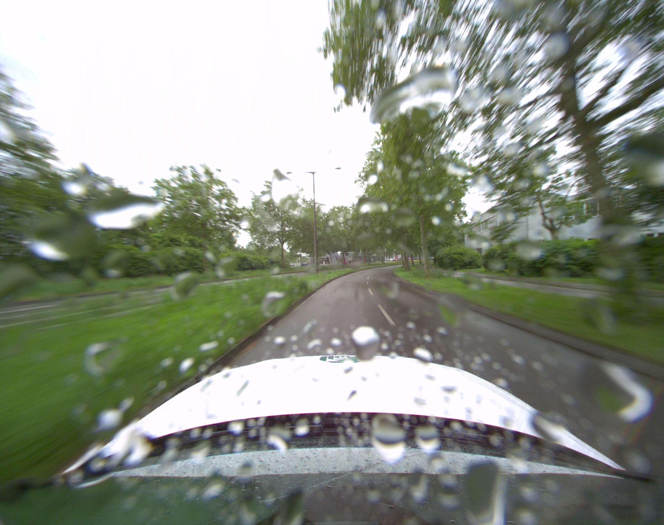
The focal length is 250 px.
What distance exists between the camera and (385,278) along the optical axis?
25874mm

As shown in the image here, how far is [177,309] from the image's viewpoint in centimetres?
639

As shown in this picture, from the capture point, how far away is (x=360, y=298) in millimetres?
10984

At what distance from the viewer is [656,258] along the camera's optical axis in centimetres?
1246

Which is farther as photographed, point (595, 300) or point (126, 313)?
point (126, 313)

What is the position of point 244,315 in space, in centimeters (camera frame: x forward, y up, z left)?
(553, -120, 206)

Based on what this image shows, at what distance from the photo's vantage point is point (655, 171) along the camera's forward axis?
39.9 ft

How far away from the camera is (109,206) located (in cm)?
3007

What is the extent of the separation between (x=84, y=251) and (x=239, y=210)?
40.8 ft

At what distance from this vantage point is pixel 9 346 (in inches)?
136

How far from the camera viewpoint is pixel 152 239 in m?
34.1

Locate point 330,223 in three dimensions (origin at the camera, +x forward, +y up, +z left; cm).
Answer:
(5167, 759, 132)

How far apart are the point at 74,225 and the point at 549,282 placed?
34.1 metres

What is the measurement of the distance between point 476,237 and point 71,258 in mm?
31899

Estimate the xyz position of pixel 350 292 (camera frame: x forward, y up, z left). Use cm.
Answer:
(1318, -165, -71)

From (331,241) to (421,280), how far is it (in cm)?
4003

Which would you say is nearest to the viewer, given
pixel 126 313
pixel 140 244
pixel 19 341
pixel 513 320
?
pixel 19 341

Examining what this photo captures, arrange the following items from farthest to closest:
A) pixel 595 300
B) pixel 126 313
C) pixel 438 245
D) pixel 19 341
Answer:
pixel 438 245 → pixel 126 313 → pixel 595 300 → pixel 19 341

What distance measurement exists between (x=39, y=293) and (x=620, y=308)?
20865 millimetres

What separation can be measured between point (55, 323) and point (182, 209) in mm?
19721

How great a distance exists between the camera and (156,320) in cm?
547

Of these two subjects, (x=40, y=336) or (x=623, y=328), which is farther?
(x=623, y=328)

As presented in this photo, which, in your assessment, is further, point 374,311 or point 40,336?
point 374,311
